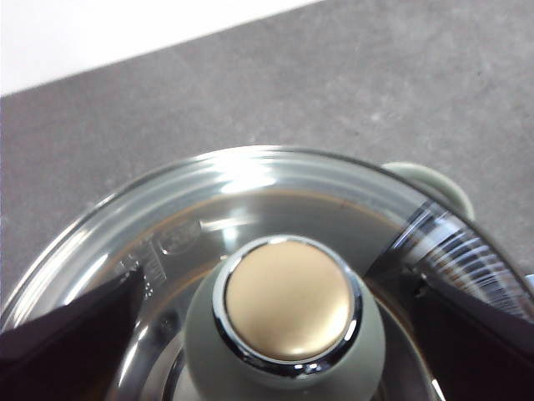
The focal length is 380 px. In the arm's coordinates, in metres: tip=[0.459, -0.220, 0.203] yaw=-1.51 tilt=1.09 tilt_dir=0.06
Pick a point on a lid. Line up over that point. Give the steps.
Lid: at (192, 212)
Spot straight below the gripper: (273, 277)
Offset right in the image ≈ -0.046 m
Offset up in the image ≈ 0.071 m
Image right, in the arm's axes = (cos(yaw), sin(yaw)) = (cos(-1.51), sin(-1.51)) = (0.061, -0.998)
Image up, in the arm's axes = (-sin(yaw), cos(yaw)) = (0.998, 0.061)
Move = offset right × image right + offset up × image up = -0.046 × (0.061, -0.998) + 0.071 × (0.998, 0.061) = (0.068, 0.050) m
Goal = tip + move = (0.459, -0.220) + (0.068, 0.050) = (0.527, -0.170) m
Length of the move = √(0.068² + 0.050²) = 0.084 m
Lined up to begin with (within 0.02 m)? 0.084 ≥ 0.02, so no
